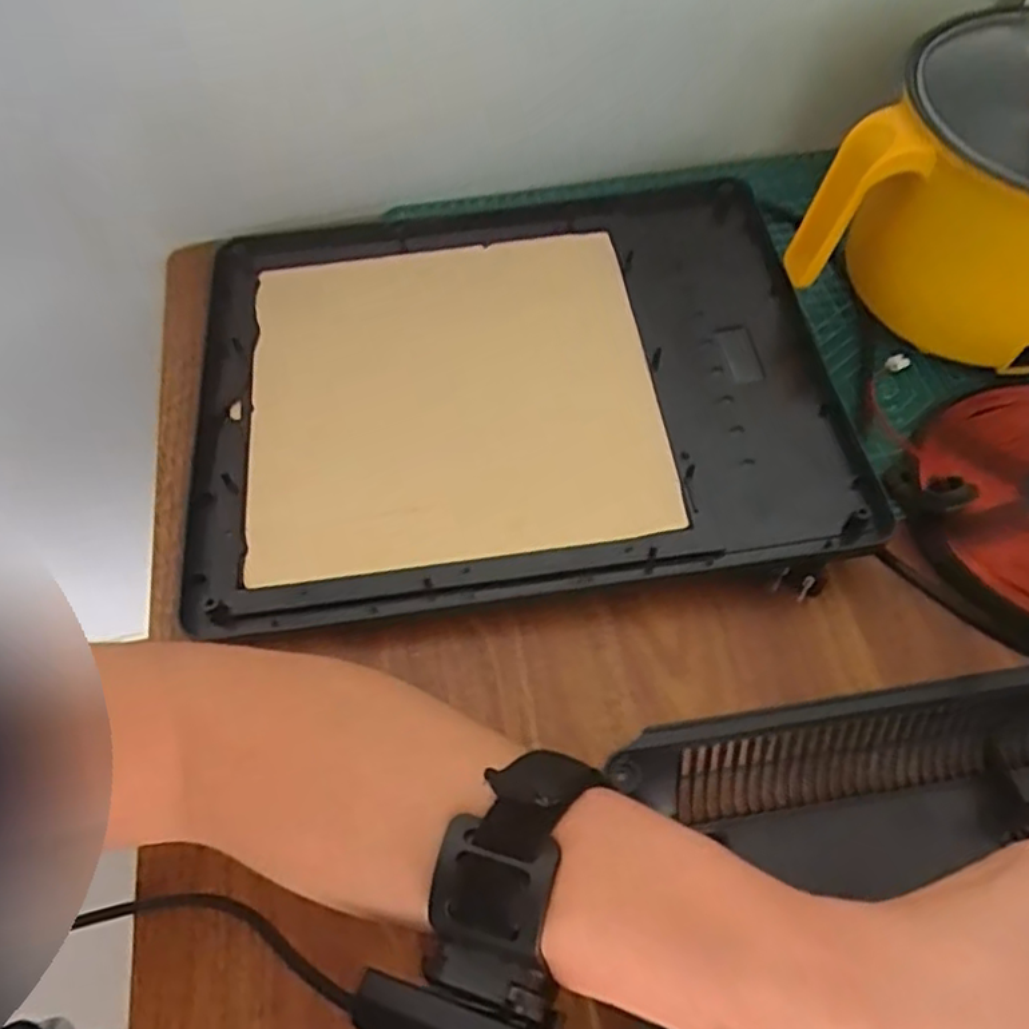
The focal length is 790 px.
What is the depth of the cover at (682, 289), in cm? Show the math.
Edge pixels: (180, 598), (893, 511)
Physical size ~ 41.4 cm
Apparent size = sqrt((893 - 180)**2 + (598 - 511)**2) = 718 px
Depth = focal length * physical size / apparent size = 790 * 41.4 / 718 = 45.6 cm
